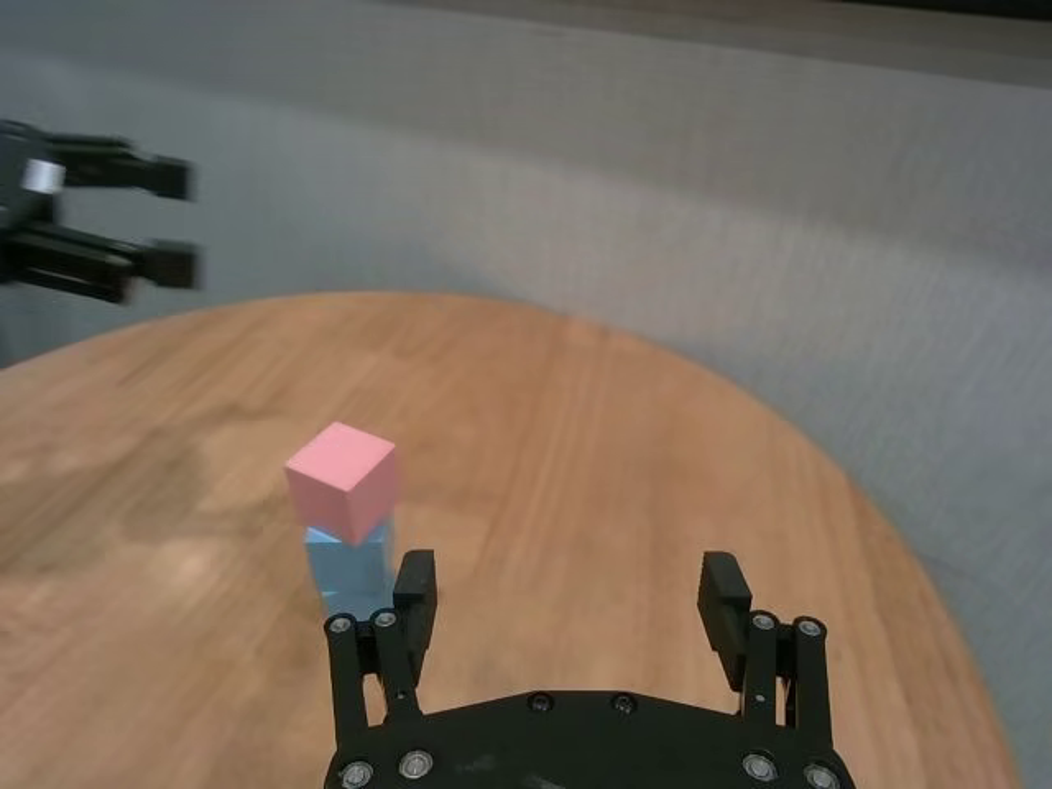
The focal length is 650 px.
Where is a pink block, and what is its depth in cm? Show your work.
Pixel: (346, 485)
Edge pixels: (289, 461), (395, 502)
Size in the image = sqrt((395 - 289)^2 + (502 - 461)^2) = 114 px
True size ≈ 4.4 cm
Depth = focal length * true size / size in the image = 650 * 4.4 / 114 = 25.1 cm
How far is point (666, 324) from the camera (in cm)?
50.5
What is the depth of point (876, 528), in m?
0.356
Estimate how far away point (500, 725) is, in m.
0.104
